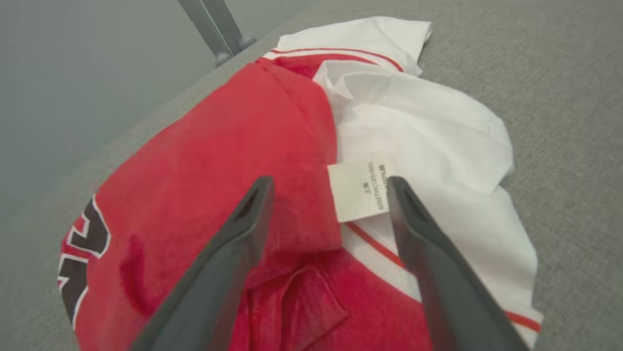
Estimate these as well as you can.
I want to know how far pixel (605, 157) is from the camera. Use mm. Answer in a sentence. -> From where the picture was taken, pixel (605, 157) is about 148 mm away.
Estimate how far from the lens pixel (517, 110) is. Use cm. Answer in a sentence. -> The depth of pixel (517, 110) is 17.7 cm.
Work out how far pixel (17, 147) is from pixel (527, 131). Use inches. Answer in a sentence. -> The straight-line distance between pixel (17, 147) and pixel (527, 131) is 28.4 in.
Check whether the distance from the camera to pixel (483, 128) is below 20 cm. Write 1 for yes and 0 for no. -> 1
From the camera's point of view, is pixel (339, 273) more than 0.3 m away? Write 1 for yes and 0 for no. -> 0
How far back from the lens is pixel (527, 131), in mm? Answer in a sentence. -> Seen from the camera, pixel (527, 131) lies at a depth of 167 mm.
